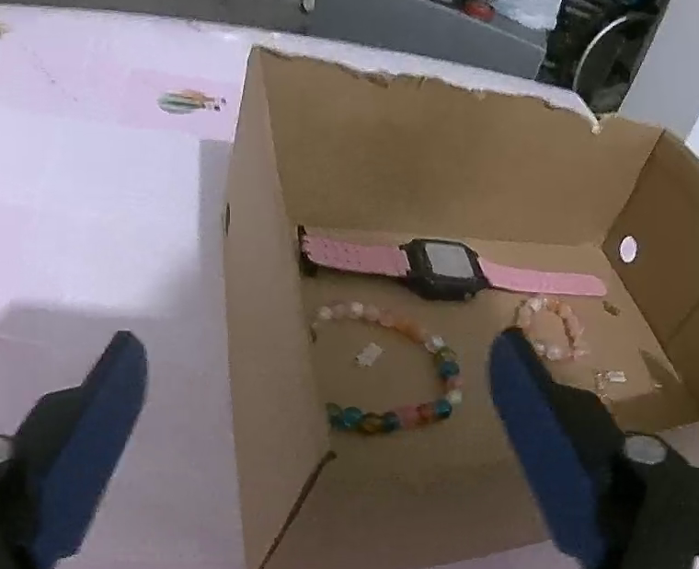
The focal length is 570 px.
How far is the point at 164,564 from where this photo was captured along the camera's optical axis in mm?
184

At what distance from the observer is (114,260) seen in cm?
27.7

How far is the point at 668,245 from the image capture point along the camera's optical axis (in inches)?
13.89

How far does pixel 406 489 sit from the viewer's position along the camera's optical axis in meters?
0.13

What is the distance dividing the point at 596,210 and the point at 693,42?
118.3 centimetres

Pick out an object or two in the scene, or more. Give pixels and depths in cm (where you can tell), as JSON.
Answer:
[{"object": "worktop", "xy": [24, 256], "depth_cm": 25.8}, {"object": "multicoloured bead bracelet", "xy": [413, 379]}]

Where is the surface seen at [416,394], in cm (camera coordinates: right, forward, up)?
(3.3, 27.9, -5.6)

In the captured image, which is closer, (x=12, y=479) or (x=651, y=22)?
(x=12, y=479)

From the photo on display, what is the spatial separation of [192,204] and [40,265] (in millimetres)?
102

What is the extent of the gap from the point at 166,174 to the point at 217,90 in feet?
0.43

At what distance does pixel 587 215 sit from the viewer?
396mm

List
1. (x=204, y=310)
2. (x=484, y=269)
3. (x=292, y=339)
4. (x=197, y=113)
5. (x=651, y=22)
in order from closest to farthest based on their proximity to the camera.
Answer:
(x=292, y=339), (x=204, y=310), (x=484, y=269), (x=197, y=113), (x=651, y=22)

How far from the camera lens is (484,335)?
321 mm

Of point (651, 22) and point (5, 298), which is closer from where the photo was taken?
point (5, 298)

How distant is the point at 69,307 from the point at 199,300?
0.07m

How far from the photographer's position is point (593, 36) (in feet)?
5.10

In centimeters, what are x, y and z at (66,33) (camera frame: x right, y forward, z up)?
(-26.3, 43.8, 22.5)

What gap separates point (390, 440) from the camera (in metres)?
0.25
